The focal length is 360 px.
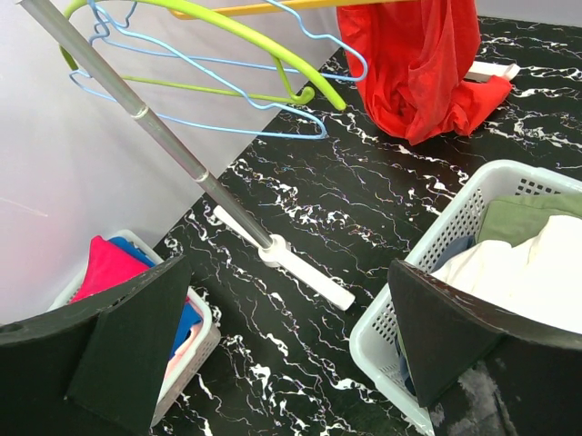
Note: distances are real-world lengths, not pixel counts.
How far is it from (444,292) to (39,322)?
10.3 cm

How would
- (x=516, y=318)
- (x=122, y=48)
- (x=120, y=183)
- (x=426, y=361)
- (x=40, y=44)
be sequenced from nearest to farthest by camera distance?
(x=516, y=318) < (x=426, y=361) < (x=40, y=44) < (x=122, y=48) < (x=120, y=183)

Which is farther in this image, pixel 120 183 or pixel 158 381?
pixel 120 183

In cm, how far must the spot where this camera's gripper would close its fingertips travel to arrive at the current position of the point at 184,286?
4.4

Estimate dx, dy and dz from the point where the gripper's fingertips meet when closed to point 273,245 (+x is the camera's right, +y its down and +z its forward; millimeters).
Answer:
(-33, 25, 498)

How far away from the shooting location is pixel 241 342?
2.044 feet

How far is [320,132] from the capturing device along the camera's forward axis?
0.80 m

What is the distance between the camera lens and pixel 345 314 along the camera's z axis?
1.890 ft

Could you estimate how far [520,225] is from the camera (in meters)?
0.42

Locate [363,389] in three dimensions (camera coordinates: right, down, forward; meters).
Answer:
(0.103, 0.245, 0.513)

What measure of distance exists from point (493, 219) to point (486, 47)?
0.49 metres

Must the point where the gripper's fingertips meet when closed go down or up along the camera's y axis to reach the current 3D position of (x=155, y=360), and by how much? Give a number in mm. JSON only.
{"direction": "down", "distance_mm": 26}

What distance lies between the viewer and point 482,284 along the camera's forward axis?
36.1 centimetres

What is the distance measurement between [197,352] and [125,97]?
39.4 centimetres

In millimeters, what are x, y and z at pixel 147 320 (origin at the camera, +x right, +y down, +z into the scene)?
(-45, 31, 109)

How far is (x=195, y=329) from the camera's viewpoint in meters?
0.55

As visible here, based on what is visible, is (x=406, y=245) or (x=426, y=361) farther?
(x=406, y=245)

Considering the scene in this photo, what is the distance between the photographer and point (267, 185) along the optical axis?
77.9 centimetres

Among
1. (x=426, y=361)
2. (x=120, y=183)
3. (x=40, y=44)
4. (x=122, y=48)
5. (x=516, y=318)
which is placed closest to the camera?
(x=516, y=318)

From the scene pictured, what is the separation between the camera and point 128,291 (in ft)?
0.33

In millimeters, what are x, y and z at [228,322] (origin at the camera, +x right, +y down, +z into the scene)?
(-117, 186, 653)

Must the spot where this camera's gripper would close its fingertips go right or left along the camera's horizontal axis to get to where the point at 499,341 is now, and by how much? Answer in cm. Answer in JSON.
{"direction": "right", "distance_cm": 4.4}

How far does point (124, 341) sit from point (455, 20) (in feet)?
2.07

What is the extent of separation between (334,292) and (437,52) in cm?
40.3

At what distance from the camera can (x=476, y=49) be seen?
549 millimetres

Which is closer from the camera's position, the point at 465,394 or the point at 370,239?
the point at 465,394

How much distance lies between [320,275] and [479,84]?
455 millimetres
